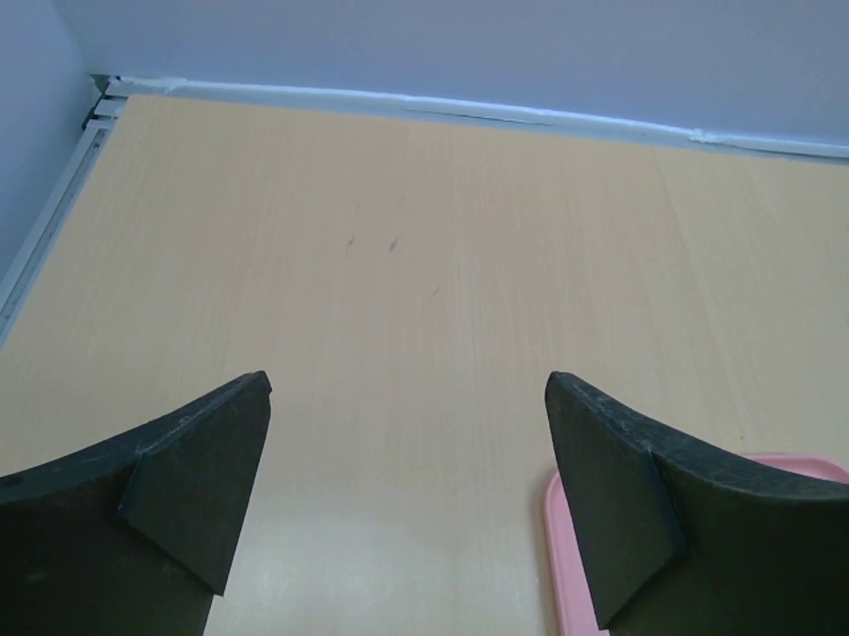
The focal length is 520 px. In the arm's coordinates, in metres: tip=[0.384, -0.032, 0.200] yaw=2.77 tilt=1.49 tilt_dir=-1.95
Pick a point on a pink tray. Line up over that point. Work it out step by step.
Pink tray: pixel (576, 615)
Where the gripper would land: (388, 533)
Gap right in the image ≈ 0.107 m
Gap up in the image ≈ -0.042 m
Image right, in the arm's axes = (cos(yaw), sin(yaw)) = (cos(2.77), sin(2.77)) = (-0.932, 0.363)
Image up, in the arm's axes = (-sin(yaw), cos(yaw)) = (-0.363, -0.932)
Move = gap right × image right + gap up × image up = 0.107 × (-0.932, 0.363) + (-0.042) × (-0.363, -0.932) = (-0.084, 0.078) m
Target = tip + move = (0.384, -0.032) + (-0.084, 0.078) = (0.300, 0.046) m
Distance to move = √((-0.084)² + 0.078²) = 0.115 m
Already lined up (within 0.02 m)? 0.115 ≥ 0.02, so no
